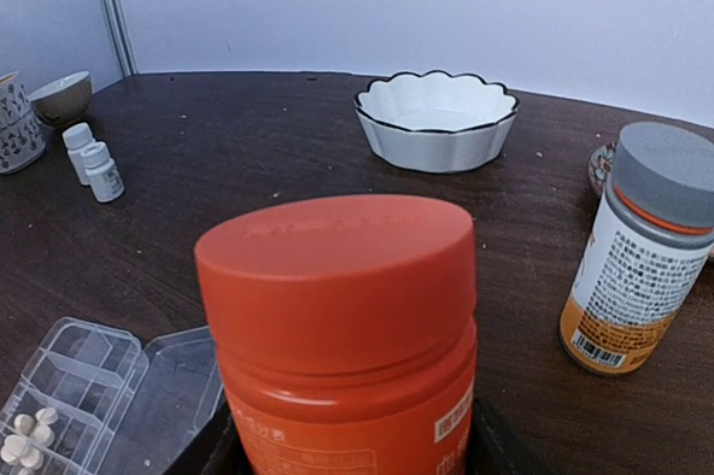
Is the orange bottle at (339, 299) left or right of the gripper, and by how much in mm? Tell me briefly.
Probably 3 mm left.
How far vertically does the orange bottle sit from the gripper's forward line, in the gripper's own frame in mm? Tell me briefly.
That's 55 mm up, gripper frame.
